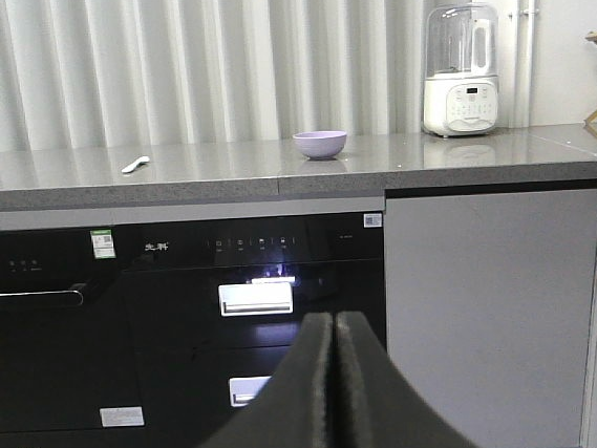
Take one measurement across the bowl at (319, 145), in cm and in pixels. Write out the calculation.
Physical size ≈ 11.2 cm
Edges: (296, 145), (343, 145)
Size in pixels = 343 − 296 = 47 px
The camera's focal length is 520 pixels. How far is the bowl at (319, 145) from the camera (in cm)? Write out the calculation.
Distance from the camera = focal length × physical size ÷ size in pixels = 520 × 11.2 ÷ 47 = 123.9 cm
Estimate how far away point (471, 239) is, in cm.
112.5
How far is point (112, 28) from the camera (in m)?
1.634
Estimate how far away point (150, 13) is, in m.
1.600
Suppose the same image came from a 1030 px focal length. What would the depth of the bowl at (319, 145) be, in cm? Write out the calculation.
Distance from the camera = focal length × physical size ÷ size in pixels = 1030 × 11.2 ÷ 47 = 245.4 cm
